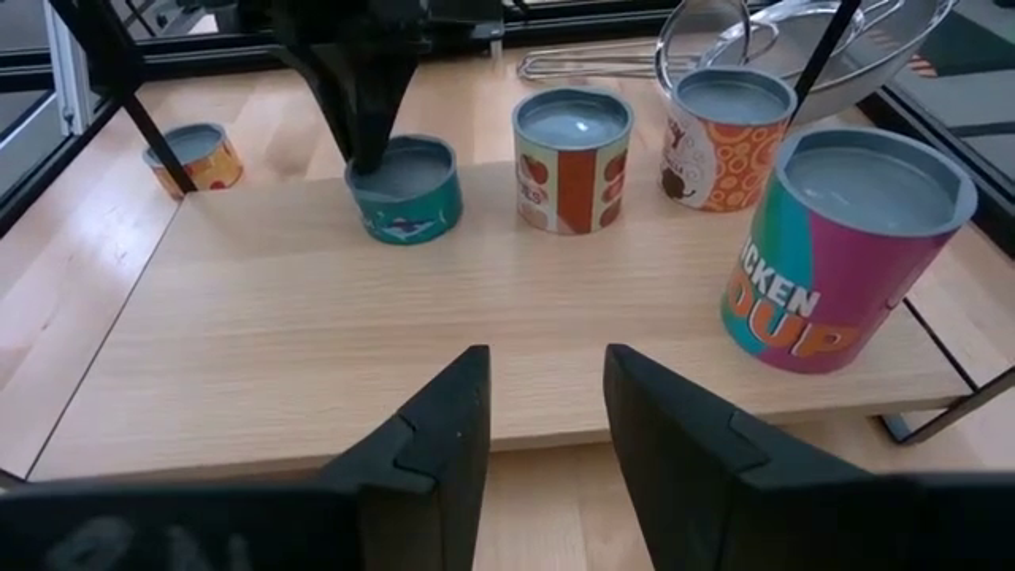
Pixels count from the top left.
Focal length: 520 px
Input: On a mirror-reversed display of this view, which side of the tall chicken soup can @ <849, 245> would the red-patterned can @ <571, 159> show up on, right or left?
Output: right
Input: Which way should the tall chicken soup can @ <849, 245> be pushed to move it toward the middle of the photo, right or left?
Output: left
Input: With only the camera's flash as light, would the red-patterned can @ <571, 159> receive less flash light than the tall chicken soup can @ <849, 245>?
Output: yes
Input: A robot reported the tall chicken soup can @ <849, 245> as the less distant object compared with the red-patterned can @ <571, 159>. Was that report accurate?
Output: yes
